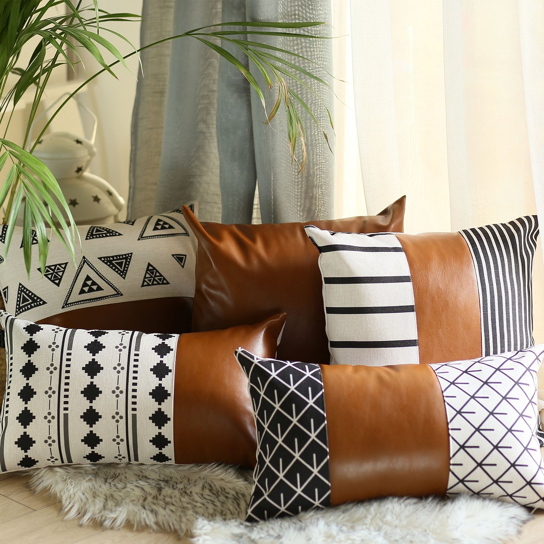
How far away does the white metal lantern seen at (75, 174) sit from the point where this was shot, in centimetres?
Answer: 205.8 centimetres
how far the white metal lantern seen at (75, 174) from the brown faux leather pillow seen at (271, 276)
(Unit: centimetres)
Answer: 81.1 centimetres
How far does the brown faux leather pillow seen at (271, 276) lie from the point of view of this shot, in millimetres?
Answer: 1456 millimetres
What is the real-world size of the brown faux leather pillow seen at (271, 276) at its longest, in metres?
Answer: 0.379 metres
